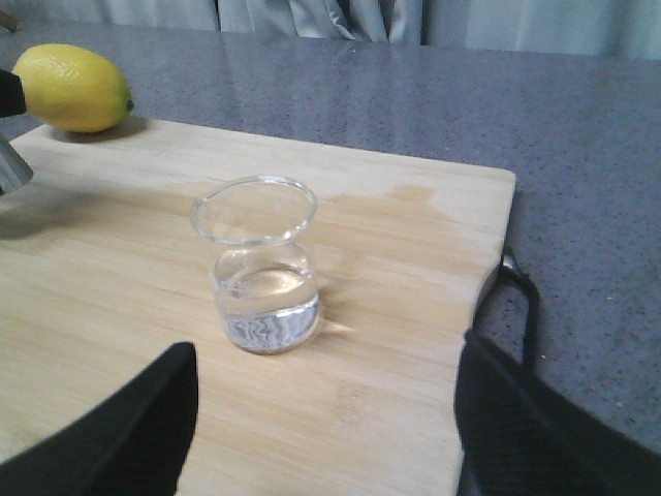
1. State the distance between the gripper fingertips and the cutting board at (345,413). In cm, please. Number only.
7.7
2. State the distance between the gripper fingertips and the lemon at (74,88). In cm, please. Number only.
33.8
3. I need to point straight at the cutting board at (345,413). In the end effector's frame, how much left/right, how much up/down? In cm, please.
right by 0.4, down by 5.6
